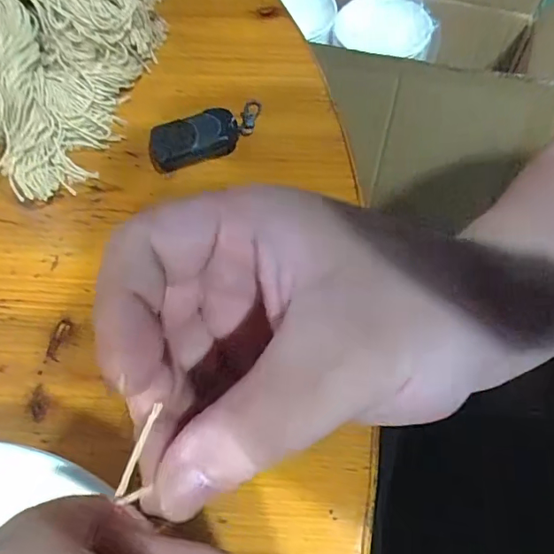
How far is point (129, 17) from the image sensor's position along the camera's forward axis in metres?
0.36

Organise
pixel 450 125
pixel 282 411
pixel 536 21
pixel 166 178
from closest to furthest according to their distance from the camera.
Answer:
pixel 282 411, pixel 166 178, pixel 450 125, pixel 536 21

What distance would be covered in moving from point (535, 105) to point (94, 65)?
0.41m

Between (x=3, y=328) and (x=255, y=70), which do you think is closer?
(x=3, y=328)

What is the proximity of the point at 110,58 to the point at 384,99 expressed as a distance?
27.8cm

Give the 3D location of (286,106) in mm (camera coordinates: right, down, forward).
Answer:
(7, -128, 374)

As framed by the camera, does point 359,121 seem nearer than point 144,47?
No

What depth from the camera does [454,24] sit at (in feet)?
2.78

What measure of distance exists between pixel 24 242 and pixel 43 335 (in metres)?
0.07

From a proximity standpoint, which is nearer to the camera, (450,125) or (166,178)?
(166,178)

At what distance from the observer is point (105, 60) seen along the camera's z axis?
371mm

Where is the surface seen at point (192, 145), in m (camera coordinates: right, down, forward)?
(-0.059, -0.091, 0.346)

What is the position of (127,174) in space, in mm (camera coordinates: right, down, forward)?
(-106, -73, 355)

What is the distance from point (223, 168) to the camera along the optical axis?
1.144ft

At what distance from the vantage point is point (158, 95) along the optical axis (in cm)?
38.7

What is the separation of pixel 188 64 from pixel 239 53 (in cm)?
4.1

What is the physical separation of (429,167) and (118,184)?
1.212 feet

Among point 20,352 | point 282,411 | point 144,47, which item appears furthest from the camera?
point 144,47

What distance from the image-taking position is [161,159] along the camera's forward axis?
0.35 m

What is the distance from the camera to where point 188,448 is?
0.422 feet

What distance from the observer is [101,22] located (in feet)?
1.18

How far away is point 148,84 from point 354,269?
1.027 ft

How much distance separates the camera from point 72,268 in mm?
323
